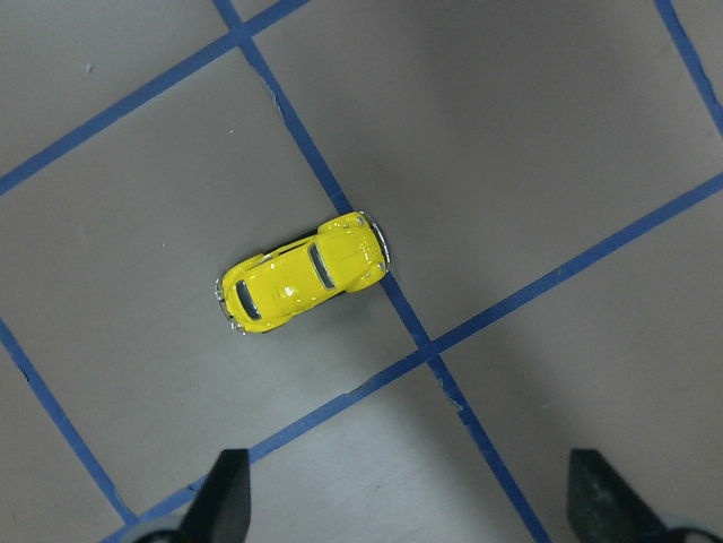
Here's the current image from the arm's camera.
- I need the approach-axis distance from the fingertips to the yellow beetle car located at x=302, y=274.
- roughly 15.8 centimetres
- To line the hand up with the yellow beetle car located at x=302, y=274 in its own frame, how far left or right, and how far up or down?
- left 5.0 centimetres, then up 4.1 centimetres
